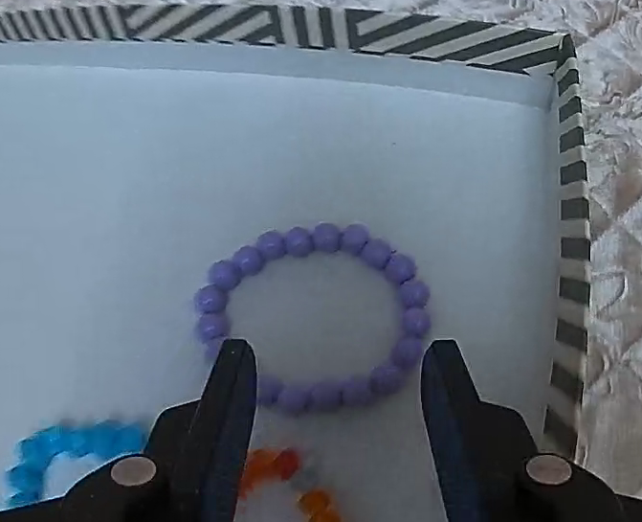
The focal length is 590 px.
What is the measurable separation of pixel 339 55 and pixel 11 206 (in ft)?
0.49

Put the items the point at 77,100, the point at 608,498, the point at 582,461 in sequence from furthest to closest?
the point at 77,100
the point at 582,461
the point at 608,498

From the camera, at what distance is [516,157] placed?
7.80 inches

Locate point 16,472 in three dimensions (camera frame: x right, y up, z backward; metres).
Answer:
(-0.097, -0.069, -0.163)

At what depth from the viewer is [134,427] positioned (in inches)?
6.61

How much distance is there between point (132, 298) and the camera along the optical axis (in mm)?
194

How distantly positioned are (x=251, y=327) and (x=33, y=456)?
8.4 cm

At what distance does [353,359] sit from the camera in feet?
0.57

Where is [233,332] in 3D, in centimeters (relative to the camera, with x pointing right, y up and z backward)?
(-2.7, -2.3, -18.3)

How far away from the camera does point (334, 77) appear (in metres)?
0.23

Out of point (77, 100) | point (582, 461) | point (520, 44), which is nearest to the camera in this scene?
point (582, 461)

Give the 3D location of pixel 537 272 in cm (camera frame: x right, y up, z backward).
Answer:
(6.7, -0.4, -17.5)

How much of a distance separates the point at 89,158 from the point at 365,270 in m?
0.13

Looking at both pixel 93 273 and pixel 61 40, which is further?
pixel 61 40

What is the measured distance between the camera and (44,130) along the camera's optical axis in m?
0.24

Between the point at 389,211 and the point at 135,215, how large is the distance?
0.305 ft

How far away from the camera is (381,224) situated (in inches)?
7.62

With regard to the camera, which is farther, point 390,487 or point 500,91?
point 500,91

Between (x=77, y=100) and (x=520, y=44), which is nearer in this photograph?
(x=520, y=44)

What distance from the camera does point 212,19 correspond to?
0.22 meters

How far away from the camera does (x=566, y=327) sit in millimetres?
143

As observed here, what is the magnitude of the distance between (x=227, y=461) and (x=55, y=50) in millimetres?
243

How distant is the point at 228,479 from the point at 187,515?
1.6 cm
